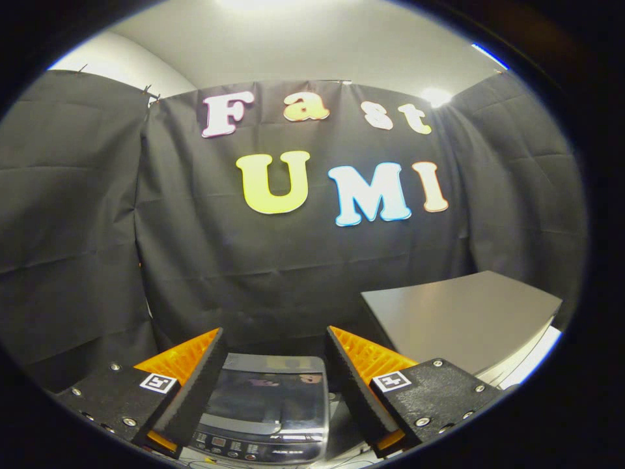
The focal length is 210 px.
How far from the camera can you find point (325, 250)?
3.041ft

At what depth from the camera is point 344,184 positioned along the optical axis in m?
0.94

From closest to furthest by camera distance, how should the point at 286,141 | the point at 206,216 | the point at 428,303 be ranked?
the point at 428,303 → the point at 206,216 → the point at 286,141

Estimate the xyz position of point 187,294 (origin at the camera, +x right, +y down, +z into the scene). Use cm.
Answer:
(-52.3, 29.3, 75.7)

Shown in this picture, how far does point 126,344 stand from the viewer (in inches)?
18.75

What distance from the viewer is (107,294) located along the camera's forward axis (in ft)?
1.55

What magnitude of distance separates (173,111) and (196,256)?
36.15 inches

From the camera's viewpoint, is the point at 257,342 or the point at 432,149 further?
the point at 432,149

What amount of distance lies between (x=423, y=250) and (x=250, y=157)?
96.0cm

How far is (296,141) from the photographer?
3.062ft

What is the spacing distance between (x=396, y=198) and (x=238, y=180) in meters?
0.73

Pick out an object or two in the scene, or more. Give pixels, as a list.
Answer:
- small top-loading washing machine [267, 408]

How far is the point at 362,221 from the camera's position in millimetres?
942

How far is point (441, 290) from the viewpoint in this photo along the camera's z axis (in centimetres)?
37.7

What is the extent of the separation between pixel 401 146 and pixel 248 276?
3.468 feet

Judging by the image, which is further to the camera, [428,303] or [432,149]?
[432,149]

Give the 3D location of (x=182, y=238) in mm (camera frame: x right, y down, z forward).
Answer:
(-530, 13, 761)

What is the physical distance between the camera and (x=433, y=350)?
0.20 metres
